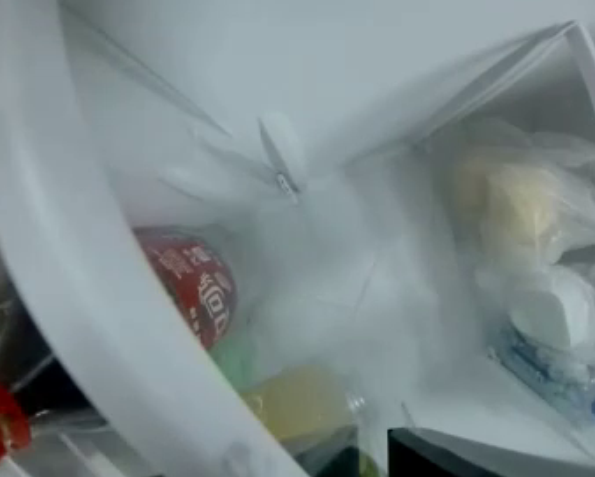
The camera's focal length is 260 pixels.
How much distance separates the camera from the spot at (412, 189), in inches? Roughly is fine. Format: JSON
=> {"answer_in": 15}
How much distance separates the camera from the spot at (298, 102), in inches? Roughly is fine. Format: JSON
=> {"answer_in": 6}
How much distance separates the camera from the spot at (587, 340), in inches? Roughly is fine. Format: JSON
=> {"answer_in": 6}
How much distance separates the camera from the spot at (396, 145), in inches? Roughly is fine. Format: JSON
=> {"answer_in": 14}
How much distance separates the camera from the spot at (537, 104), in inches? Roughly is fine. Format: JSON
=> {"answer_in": 11}
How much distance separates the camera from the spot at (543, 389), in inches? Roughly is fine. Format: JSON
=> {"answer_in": 9}
